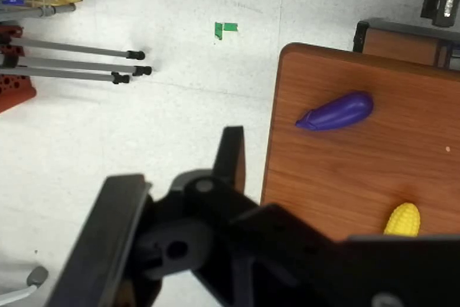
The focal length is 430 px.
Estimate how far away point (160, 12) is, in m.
1.39
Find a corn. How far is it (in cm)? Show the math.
Pixel: (404, 220)
Edge pixels: (389, 218), (420, 220)
Apparent size = sqrt((420 - 389)^2 + (220 - 218)^2) = 31 px
Physical size ≈ 3.3 cm
Depth = focal length * physical size / apparent size = 430 * 3.3 / 31 = 45.8 cm
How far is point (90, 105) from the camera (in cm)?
155.9
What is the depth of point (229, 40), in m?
1.35
